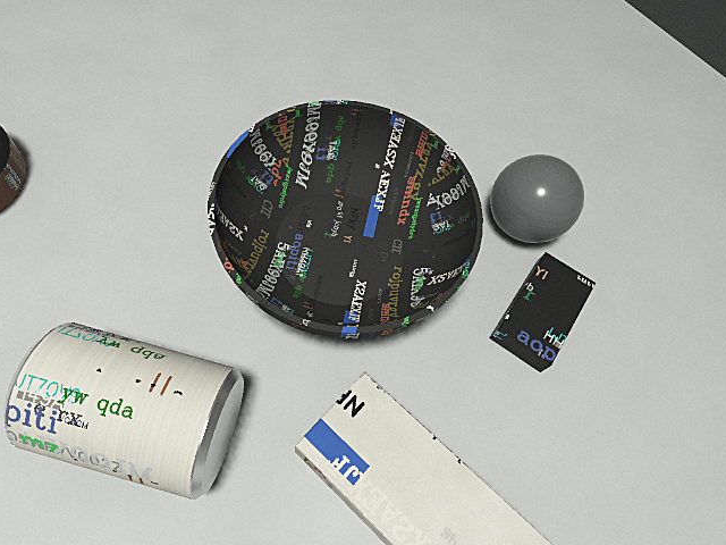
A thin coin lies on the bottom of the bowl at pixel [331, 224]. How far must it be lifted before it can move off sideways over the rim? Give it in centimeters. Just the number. 5.9
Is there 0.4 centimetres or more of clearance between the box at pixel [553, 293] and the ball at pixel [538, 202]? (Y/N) Y
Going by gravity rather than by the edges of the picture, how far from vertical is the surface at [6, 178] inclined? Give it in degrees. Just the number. 0
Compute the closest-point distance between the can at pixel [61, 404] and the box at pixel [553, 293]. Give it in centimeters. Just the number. 17.7
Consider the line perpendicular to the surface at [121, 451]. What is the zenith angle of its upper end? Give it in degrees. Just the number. 43
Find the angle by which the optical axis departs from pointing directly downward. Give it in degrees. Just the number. 28
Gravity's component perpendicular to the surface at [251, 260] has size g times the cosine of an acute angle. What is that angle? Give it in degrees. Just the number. 46
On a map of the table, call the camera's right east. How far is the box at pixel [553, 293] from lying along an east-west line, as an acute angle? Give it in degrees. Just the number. 55
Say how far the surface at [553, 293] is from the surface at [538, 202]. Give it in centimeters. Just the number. 6.7
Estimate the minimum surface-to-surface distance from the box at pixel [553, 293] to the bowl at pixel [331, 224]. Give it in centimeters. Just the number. 4.8
